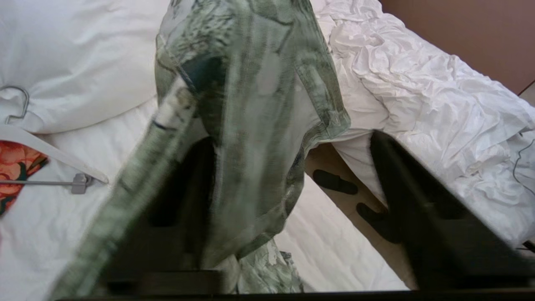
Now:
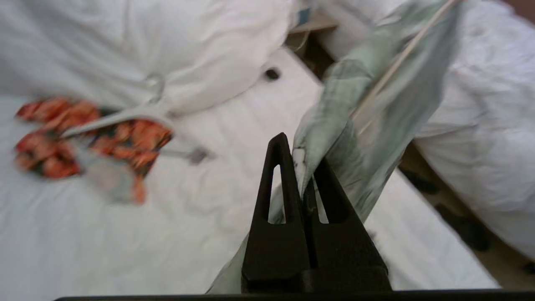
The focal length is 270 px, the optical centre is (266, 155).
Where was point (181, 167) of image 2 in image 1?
[59, 197]
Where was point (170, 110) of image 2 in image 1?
[41, 128]
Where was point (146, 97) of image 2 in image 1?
[3, 113]
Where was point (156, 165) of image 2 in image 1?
[19, 200]
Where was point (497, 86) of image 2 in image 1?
[396, 92]
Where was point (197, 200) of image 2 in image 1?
[78, 239]
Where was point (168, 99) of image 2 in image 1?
[36, 116]
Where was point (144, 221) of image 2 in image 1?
out of view
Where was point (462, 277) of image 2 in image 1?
[374, 284]
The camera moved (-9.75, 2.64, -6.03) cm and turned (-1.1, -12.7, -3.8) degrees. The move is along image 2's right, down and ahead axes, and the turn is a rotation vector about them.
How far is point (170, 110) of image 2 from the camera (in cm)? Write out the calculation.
In image 1: (41, 128)
Lens distortion: small
With the camera's turn undone = (41, 128) rotated by (1.1, 12.7, 3.8) degrees = (129, 116)
Disparity in x = 129 - 170 = -41 px
Pixels from centre = 129 - 266 = -137 px
Depth = (focal length × move right - pixels from centre × move ahead) / disparity = (270 × (-9.75) - (-137) × (-6.03)) / (-41) = (-2632.5 - 826.11) / (-41) = -3458.61 / (-41) = 84.4 cm
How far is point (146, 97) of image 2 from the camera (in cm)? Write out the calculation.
In image 1: (3, 113)
Lens distortion: small
With the camera's turn undone = (3, 113) rotated by (1.1, 12.7, 3.8) degrees = (102, 102)
Disparity in x = 102 - 146 = -44 px
Pixels from centre = 102 - 266 = -164 px
Depth = (focal length × move right - pixels from centre × move ahead) / disparity = (270 × (-9.75) - (-164) × (-6.03)) / (-44) = (-2632.5 - 988.92) / (-44) = -3621.42 / (-44) = 82.3 cm
